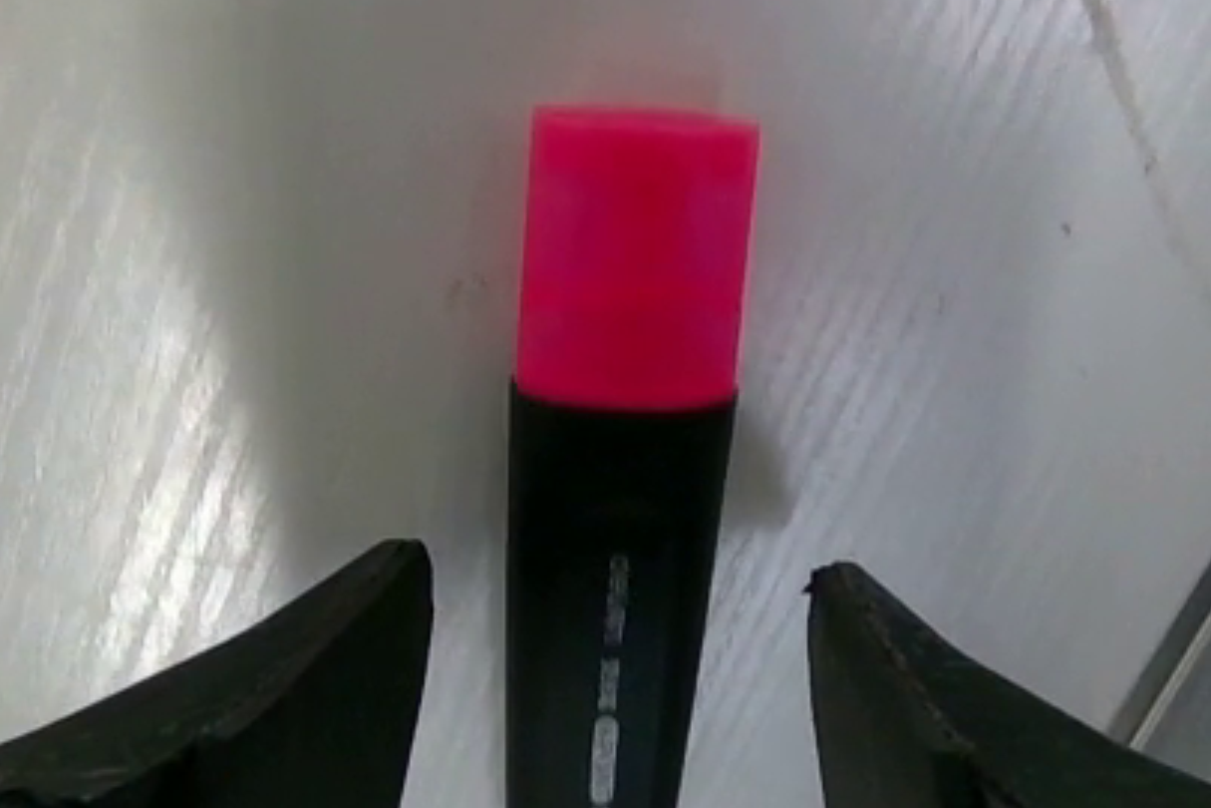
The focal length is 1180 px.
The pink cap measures 2.5 cm across.
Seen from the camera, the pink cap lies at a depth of 12.9 cm.
